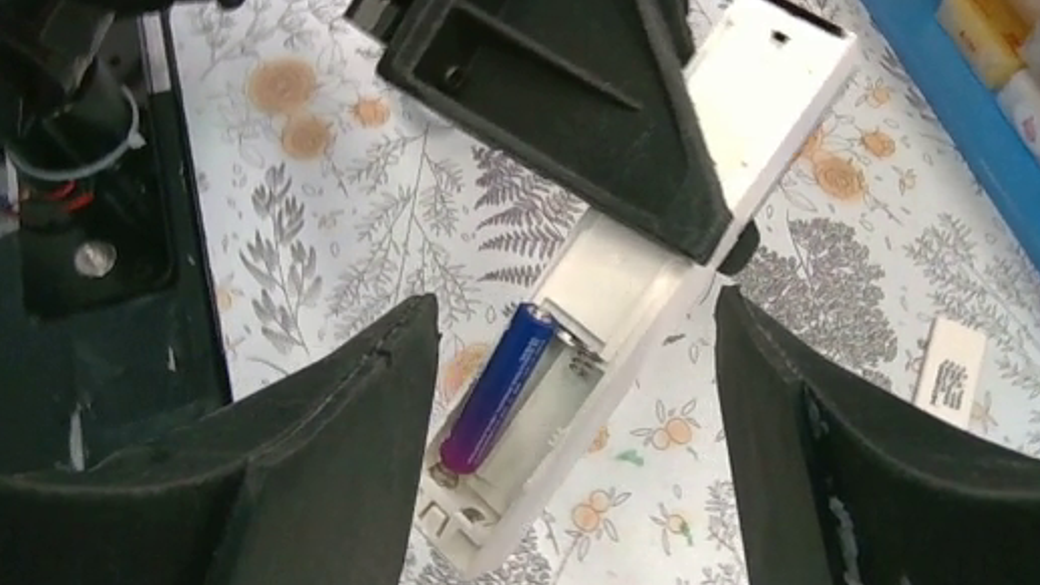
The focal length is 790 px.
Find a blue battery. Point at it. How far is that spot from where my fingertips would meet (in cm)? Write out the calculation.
Where the fingertips would meet: at (576, 311), depth ≈ 14.9 cm
Blue battery: at (532, 330), depth ≈ 17.7 cm
Forward = object depth − fingertip depth = 17.7 − 14.9 = 2.8 cm
Right of the fingertips ≈ -1.0 cm
Down from the fingertips ≈ 0.8 cm
Distance = √(forward² + right² + down²) = √(2.8² + (-1.0)² + 0.8²) = 3.1 cm
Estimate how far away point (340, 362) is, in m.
0.107
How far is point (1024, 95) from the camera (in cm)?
46.5
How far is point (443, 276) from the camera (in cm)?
41.3
